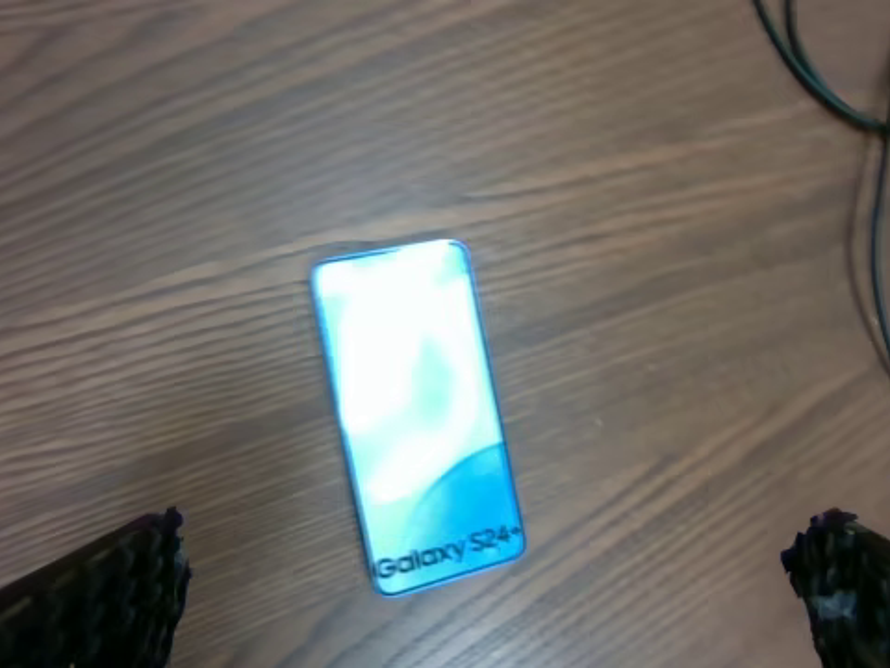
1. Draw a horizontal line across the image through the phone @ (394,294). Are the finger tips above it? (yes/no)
no
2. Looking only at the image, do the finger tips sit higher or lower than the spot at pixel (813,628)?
higher
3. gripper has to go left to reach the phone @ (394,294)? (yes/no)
yes
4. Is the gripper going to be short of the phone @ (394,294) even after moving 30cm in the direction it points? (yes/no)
no
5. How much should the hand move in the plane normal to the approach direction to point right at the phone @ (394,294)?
3.7cm left, then 3.7cm down
